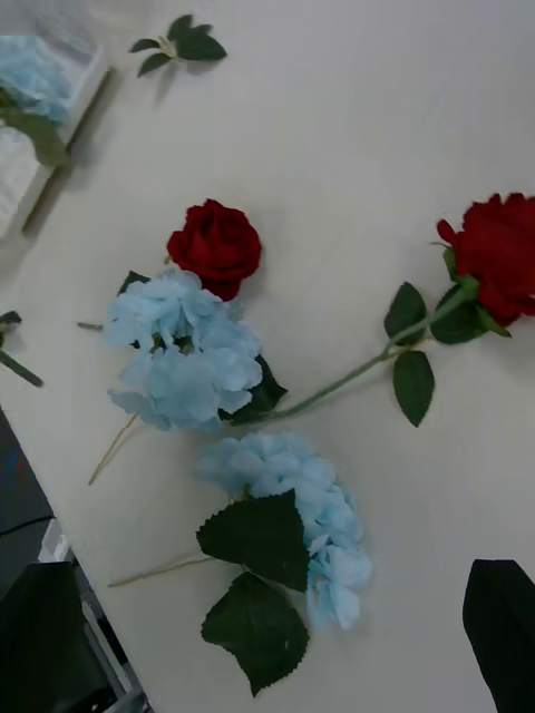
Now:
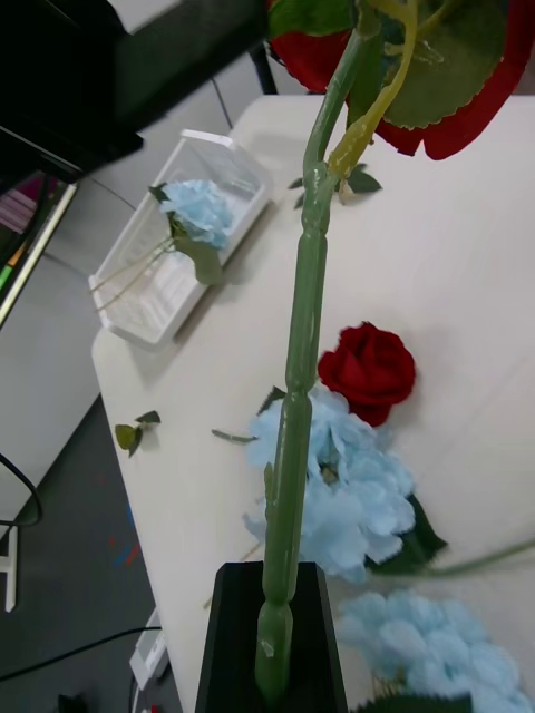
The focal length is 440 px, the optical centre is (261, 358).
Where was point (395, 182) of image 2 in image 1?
[239, 49]
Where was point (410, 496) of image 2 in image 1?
[258, 357]
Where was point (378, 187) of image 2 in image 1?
[223, 54]
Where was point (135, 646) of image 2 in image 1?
[41, 544]
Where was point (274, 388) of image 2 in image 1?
[130, 272]
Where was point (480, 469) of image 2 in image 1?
[313, 327]
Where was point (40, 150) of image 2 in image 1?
moved
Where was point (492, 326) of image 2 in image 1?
[323, 200]
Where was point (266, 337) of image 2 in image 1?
[122, 222]
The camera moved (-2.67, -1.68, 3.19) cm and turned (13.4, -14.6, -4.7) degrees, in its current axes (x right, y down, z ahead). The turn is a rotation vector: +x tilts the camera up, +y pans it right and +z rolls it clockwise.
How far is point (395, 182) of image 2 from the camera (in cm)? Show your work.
Match in image 1: (239, 49)
Lens distortion: small
Without the rotation = (239, 49) rotated by (-13.4, 14.6, 4.7) degrees = (368, 182)
Disparity in x = 368 - 395 = -27 px
Pixels from centre = 368 - 261 = 107 px
Depth = (focal length · move right - pixels from centre · move ahead) / disparity = (440 · (-2.67) - 107 · 3.19) / (-27) = (-1174.8 - 341.33) / (-27) = -1516.13 / (-27) = 56.2 cm
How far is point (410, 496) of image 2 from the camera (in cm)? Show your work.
Match in image 1: (258, 357)
Lens distortion: small
Without the rotation = (258, 357) rotated by (-13.4, 14.6, 4.7) degrees = (370, 468)
Disparity in x = 370 - 410 = -40 px
Pixels from centre = 370 - 261 = 109 px
Depth = (focal length · move right - pixels from centre · move ahead) / disparity = (440 · (-2.67) - 109 · 3.19) / (-40) = (-1174.8 - 347.71) / (-40) = -1522.51 / (-40) = 38.1 cm
